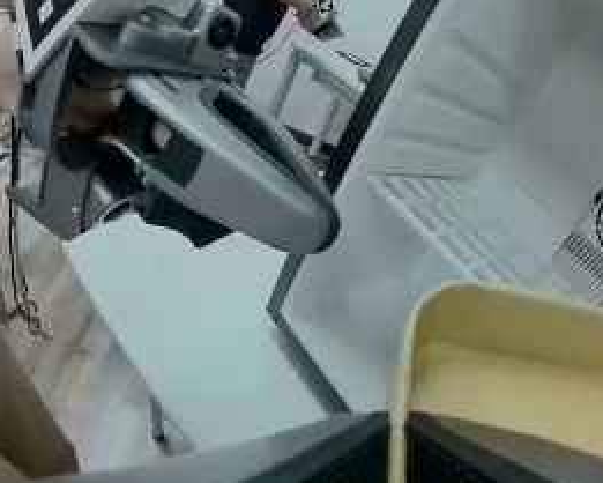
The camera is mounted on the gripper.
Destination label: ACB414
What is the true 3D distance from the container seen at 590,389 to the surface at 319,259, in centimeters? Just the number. 24.2
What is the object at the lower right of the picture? A yellow tray or bin
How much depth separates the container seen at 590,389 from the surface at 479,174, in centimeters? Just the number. 24.1
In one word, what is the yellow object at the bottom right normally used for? Storage
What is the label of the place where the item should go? The item should go to the place labelled ACB414.
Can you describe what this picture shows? A gripper holds the edge of a yellow bin beside what looks like the open white interior of a small fridge, with another grey gripper device, a white table and a wood-look floor in view.
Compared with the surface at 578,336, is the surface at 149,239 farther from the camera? Yes
